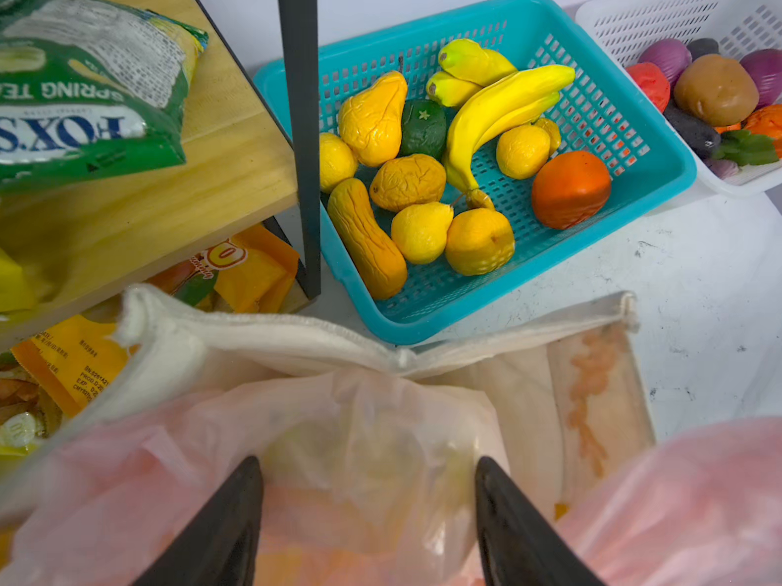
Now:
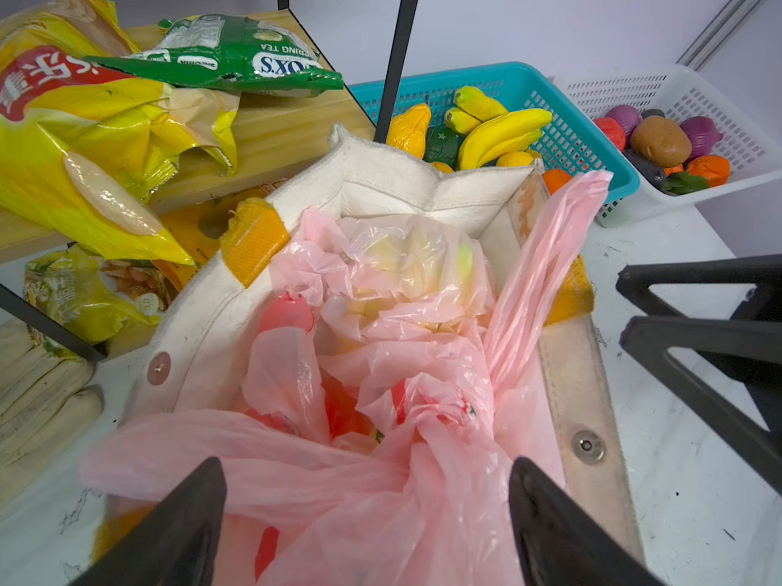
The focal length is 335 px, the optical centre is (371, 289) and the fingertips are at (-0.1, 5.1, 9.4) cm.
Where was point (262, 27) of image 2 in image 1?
[19, 30]
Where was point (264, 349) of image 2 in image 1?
out of view
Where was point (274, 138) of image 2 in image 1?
[127, 211]
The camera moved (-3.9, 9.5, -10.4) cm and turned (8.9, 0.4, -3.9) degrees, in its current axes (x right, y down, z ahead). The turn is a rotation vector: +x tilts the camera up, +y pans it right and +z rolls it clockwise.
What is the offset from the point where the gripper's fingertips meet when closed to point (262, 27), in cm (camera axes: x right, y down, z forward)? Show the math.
In image 1: (19, 30)
Lens distortion: small
With the camera's turn undone = (19, 30) rotated by (-8.9, -0.4, 3.9) degrees = (65, 83)
Disparity in x = 65 - 262 = -197 px
Pixels from centre = 65 - 371 = -306 px
Depth = (focal length × move right - pixels from centre × move ahead) / disparity = (335 × (-3.9) - (-306) × (-10.4)) / (-197) = (-1306.5 - 3182.4) / (-197) = -4488.9 / (-197) = 22.8 cm
Right of the camera ≈ -7.4 cm
Down from the camera ≈ -16.7 cm
Offset = (right, down, depth) - fingertips = (-7.4, -16.7, 22.8) - (-0.1, 5.1, 9.4) = (-7.3, -21.8, 13.4) cm
Between the fingers? no
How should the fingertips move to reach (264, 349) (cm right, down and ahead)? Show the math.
In image 1: out of view, so can't triangulate
Depth by eye ≈ 18.5 cm
Right of the camera ≈ -5.9 cm
Down from the camera ≈ 3.1 cm
Offset = (right, down, depth) - fingertips = (-5.9, 3.1, 18.5) - (-0.1, 5.1, 9.4) = (-5.8, -2.0, 9.1) cm
Between the fingers? no
